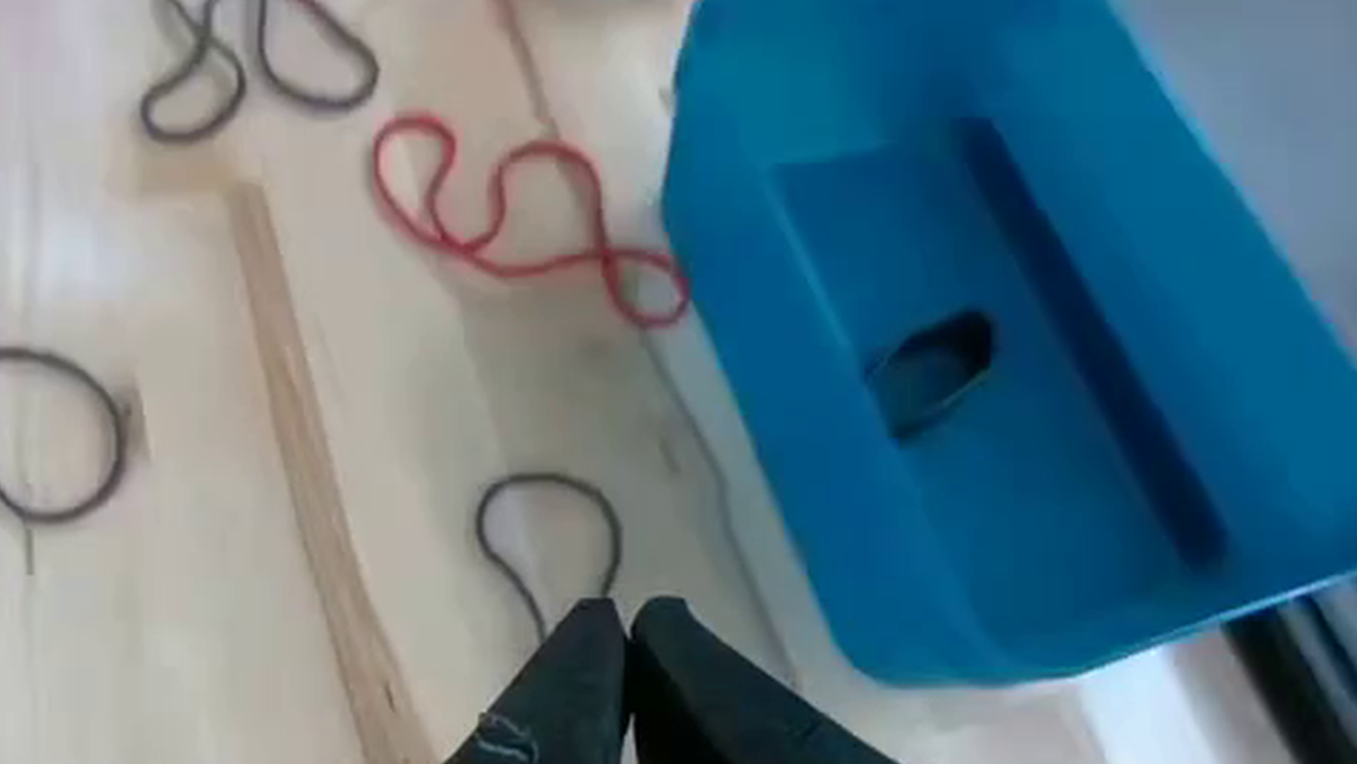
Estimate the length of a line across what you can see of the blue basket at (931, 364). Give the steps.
Actual span ≈ 13.5 cm
Opposite edges: (742, 402), (1241, 201)
Apparent span = √((1241 - 742)² + (402 - 201)²) = 538 px
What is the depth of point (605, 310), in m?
0.273
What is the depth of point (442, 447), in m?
0.250
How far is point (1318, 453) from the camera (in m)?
0.226
